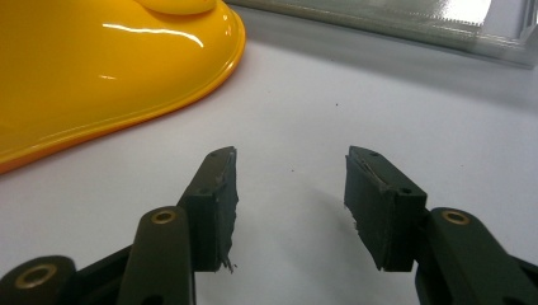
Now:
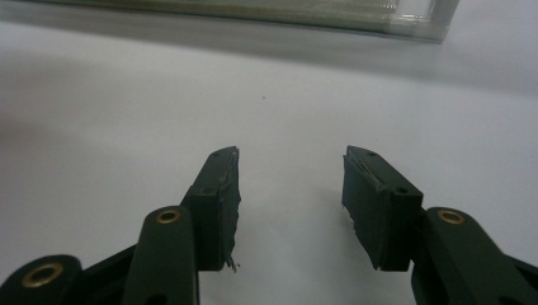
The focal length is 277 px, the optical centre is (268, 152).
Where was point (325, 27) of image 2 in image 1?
[401, 38]
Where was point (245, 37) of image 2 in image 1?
[316, 39]
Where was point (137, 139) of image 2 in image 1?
[205, 129]
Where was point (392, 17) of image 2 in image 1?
[480, 36]
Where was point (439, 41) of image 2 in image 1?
[530, 67]
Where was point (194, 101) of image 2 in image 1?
[264, 98]
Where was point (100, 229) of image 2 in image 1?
hidden
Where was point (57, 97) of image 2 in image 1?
hidden
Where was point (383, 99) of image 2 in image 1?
[467, 122]
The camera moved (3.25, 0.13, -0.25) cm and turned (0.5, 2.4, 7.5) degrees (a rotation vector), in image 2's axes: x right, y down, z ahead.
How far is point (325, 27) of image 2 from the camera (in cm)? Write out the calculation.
Match in image 1: (401, 38)
Lens distortion: small
With the camera's turn undone = (401, 38) rotated by (-0.5, -2.4, -7.5) degrees = (371, 28)
Disparity in x = 371 - 325 = 46 px
Pixels from centre = 371 - 268 = 103 px
Depth = (focal length * move right - pixels from centre * move ahead) / disparity = (277 * 3.25 - 103 * (-0.25)) / 46 = (900.25 - (-25.75)) / 46 = 926 / 46 = 20.1 cm
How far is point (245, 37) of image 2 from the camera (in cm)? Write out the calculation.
Match in image 1: (316, 39)
Lens distortion: small
With the camera's turn undone = (316, 39) rotated by (-0.5, -2.4, -7.5) degrees = (289, 38)
Disparity in x = 289 - 245 = 44 px
Pixels from centre = 289 - 268 = 21 px
Depth = (focal length * move right - pixels from centre * move ahead) / disparity = (277 * 3.25 - 21 * (-0.25)) / 44 = (900.25 - (-5.25)) / 44 = 905.5 / 44 = 20.6 cm
